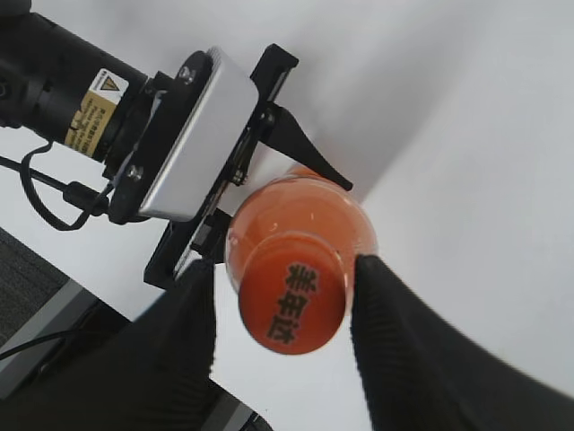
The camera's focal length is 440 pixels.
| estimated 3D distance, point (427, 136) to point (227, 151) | 19.8 centimetres |
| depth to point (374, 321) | 9.7 centimetres |
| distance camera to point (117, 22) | 34.5 centimetres |
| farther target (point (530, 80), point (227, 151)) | point (530, 80) |
